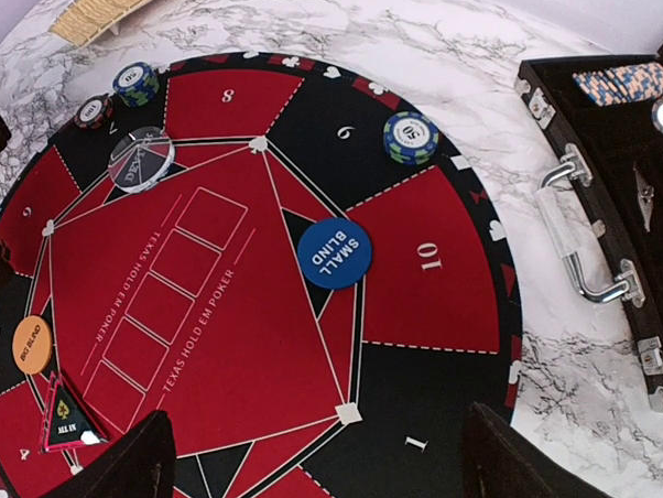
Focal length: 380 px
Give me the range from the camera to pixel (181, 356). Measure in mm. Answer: 231 millimeters
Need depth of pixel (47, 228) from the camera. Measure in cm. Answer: 27.2 centimeters
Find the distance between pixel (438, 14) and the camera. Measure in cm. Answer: 33.4 centimeters
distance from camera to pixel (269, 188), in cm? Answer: 26.9 centimeters
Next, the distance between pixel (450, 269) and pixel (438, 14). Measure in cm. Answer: 27.4 centimeters
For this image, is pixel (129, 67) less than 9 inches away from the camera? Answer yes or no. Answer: No
